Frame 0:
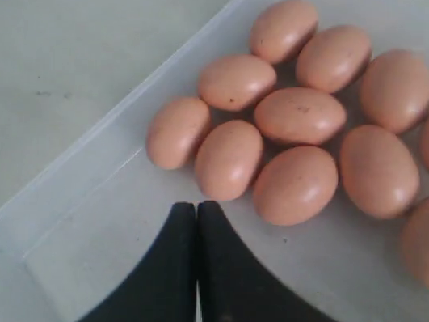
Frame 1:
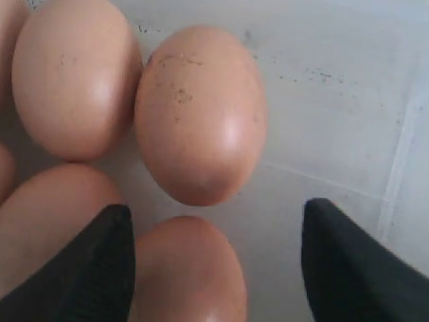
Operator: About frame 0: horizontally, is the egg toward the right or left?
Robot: Right.
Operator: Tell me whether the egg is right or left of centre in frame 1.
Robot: Left.
